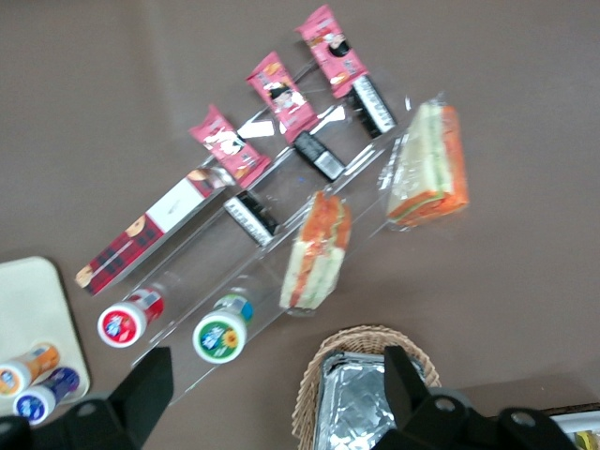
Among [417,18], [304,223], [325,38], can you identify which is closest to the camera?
[304,223]

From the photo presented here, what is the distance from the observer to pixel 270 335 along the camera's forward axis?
0.628m

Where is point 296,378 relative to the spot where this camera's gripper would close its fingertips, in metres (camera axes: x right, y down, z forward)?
(-0.003, 0.217, 0.481)

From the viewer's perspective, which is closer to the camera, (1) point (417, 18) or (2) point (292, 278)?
(2) point (292, 278)

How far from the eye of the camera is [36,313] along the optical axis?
0.628m

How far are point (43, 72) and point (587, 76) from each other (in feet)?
2.872

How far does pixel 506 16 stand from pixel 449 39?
94 mm

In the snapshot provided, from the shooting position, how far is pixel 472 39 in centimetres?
56.6

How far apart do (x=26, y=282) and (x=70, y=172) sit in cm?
21.1

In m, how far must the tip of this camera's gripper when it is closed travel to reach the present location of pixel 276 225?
0.349

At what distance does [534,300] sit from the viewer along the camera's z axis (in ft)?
2.004

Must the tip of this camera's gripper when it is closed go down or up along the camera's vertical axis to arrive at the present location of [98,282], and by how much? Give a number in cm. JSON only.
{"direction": "down", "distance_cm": 2.7}

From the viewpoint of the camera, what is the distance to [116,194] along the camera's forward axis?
604 millimetres

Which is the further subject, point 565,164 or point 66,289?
point 66,289

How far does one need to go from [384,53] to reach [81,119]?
1.661 ft

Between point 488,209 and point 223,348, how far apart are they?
1.548 feet

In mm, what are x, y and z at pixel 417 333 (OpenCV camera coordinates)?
(196, 186, 621)

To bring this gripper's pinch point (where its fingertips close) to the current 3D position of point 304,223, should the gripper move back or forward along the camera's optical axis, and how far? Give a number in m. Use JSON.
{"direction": "forward", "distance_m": 0.227}

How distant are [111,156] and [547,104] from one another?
0.718 meters

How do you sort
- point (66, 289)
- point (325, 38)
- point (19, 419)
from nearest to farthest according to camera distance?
point (19, 419)
point (325, 38)
point (66, 289)

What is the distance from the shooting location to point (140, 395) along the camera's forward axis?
0.111 metres

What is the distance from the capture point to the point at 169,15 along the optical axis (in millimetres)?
571

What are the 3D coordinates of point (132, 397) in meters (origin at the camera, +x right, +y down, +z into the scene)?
(-0.051, 0.052, 0.107)

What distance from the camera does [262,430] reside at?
648mm

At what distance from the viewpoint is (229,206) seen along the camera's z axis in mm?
457

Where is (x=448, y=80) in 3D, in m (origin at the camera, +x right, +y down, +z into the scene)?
(0.231, -0.232, 0.573)

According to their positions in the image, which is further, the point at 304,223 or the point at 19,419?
the point at 304,223
